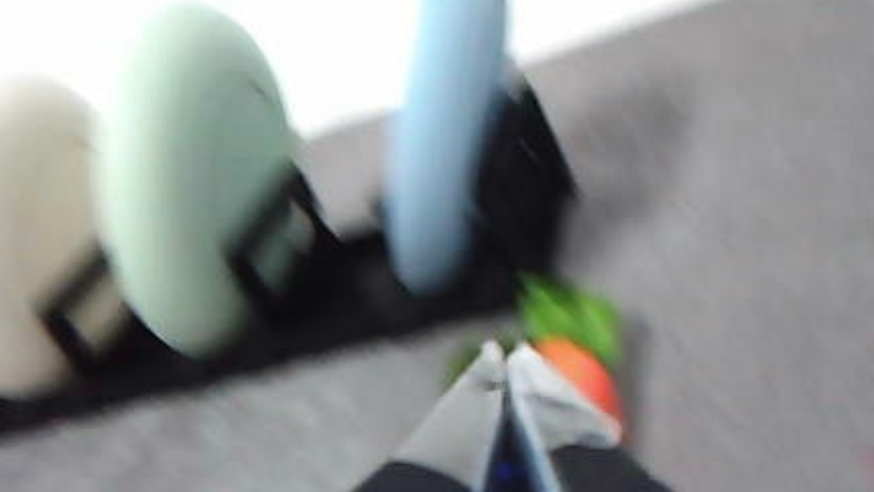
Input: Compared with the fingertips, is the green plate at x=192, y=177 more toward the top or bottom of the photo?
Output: Top.
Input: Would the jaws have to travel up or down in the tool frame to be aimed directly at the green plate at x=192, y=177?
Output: Down.
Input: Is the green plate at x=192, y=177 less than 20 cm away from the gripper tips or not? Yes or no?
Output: No.
